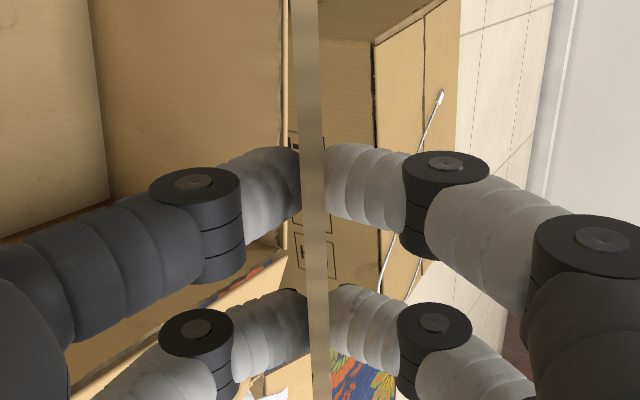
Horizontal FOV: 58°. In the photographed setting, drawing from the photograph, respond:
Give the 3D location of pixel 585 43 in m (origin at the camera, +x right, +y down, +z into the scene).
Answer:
(1.209, -0.713, 2.624)

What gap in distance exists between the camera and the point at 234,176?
105mm

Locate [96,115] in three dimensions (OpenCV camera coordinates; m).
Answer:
(-0.243, -0.092, 0.627)

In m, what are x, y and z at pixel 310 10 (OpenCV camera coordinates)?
(-0.001, -0.029, 0.087)

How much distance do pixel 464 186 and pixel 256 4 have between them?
423 millimetres

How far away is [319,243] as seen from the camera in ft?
0.34

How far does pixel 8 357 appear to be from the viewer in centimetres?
6.2

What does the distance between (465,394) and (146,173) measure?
0.56 metres

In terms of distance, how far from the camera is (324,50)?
0.74 m

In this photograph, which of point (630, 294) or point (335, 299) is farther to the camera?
point (335, 299)

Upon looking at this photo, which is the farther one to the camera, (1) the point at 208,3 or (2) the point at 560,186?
(2) the point at 560,186

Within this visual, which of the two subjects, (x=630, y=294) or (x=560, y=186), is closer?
(x=630, y=294)

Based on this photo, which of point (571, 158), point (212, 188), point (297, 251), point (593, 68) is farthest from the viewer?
point (571, 158)

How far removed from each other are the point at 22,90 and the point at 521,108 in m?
2.29

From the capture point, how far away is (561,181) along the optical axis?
2.89m

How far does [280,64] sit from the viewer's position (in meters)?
0.49

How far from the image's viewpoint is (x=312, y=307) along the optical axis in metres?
0.11

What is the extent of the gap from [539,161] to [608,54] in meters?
0.59

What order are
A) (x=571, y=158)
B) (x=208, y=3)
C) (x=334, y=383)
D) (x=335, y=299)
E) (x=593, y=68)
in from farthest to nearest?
(x=571, y=158), (x=593, y=68), (x=334, y=383), (x=208, y=3), (x=335, y=299)

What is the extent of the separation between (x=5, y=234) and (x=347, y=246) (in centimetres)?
48.5

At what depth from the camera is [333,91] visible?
76.7 centimetres

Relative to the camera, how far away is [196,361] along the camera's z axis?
0.382ft

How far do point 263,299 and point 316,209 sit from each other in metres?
0.04
